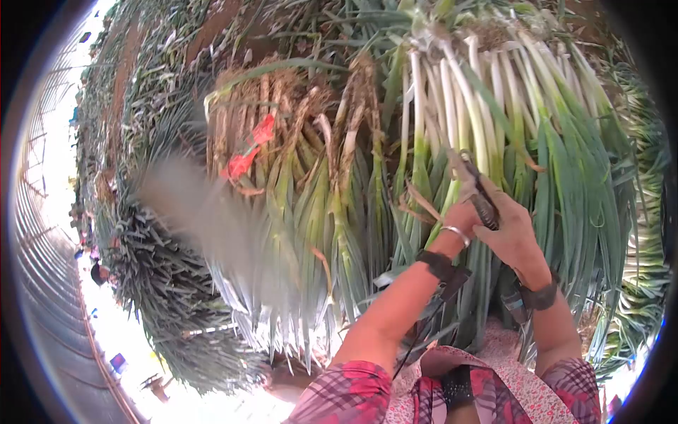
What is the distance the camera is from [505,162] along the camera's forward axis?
15.01 inches

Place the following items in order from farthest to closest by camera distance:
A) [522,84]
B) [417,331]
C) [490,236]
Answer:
[417,331] > [522,84] > [490,236]

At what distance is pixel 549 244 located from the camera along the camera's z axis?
297 millimetres

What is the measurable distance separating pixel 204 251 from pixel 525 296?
2.689ft

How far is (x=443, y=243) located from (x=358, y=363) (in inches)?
8.73

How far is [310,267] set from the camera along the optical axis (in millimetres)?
590

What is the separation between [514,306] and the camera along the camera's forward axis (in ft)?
0.793

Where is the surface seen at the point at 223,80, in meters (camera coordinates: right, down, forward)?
(-0.360, -0.399, 0.463)

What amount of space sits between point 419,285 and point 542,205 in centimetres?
32.5

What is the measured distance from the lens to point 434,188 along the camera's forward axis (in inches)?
19.37

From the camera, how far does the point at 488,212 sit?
0.902ft

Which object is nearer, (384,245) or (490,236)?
(490,236)

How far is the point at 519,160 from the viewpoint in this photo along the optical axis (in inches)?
14.37

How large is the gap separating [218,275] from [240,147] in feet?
1.364

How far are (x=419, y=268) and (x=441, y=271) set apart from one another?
3.8cm

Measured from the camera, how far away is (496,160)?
15.04 inches

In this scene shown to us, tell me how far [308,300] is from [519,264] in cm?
54.1

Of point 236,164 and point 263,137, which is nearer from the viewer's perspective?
point 263,137

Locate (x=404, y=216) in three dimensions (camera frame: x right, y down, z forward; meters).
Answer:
(0.142, -0.006, 0.528)

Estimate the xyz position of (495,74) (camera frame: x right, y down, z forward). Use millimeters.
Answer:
(351, -341, 339)

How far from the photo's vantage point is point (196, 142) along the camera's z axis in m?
0.845

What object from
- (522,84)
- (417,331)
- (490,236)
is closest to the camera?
(490,236)
